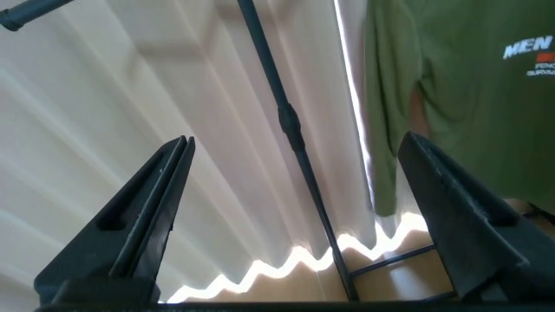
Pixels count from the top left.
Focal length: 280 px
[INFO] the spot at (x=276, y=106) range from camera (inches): 27
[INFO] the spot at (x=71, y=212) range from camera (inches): 33
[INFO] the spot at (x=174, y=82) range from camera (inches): 24
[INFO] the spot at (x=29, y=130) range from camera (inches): 25
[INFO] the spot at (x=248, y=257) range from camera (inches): 45
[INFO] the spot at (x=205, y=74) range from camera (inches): 24
